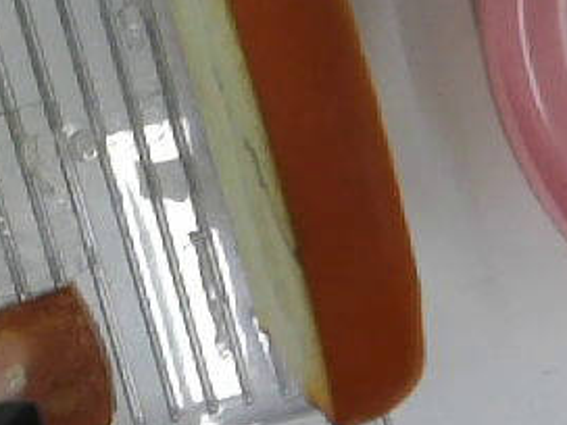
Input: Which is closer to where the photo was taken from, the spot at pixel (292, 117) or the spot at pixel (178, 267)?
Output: the spot at pixel (292, 117)
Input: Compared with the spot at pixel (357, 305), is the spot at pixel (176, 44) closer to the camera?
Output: no
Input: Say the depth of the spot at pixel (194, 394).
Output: ~30.2 cm
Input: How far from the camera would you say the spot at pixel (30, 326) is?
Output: ~29.5 cm
